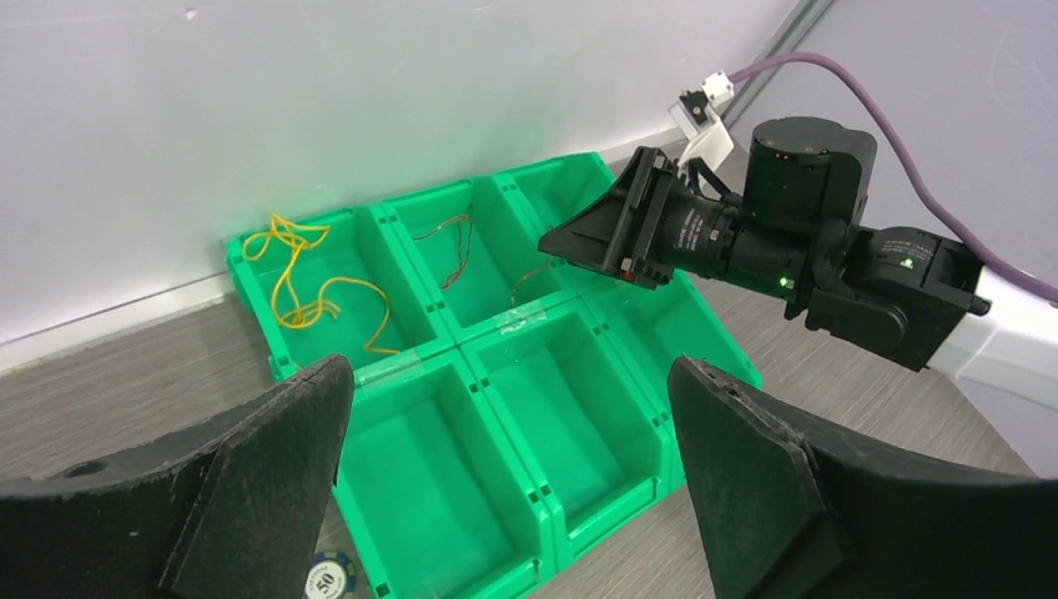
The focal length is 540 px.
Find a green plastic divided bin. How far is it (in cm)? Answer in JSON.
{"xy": [446, 514], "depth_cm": 42.5}
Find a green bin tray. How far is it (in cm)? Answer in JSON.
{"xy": [358, 252], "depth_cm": 51.3}
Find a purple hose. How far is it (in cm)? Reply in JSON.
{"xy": [1008, 271], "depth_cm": 31.8}
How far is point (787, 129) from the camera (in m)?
0.34
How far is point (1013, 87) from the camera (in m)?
0.58
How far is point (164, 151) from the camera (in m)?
0.35
